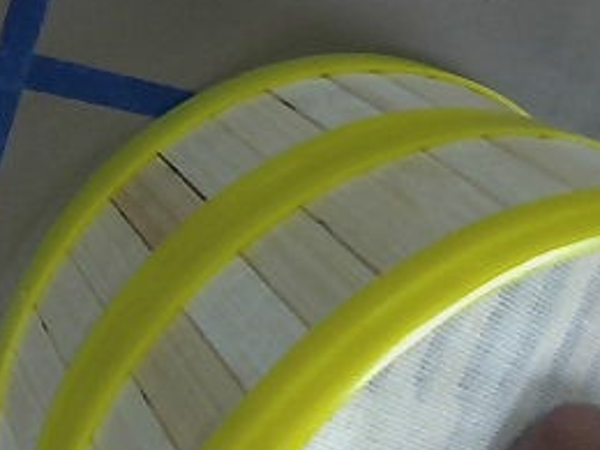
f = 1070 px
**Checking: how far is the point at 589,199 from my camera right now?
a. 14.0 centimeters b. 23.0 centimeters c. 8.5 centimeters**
b

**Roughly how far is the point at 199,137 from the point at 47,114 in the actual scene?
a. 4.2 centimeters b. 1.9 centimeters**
a

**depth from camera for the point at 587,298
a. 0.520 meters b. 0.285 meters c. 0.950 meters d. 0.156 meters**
b

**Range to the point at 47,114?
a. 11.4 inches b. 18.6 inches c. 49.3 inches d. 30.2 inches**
a

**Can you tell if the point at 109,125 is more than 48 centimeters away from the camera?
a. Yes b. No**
b

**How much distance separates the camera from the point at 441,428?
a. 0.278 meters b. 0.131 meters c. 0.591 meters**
a

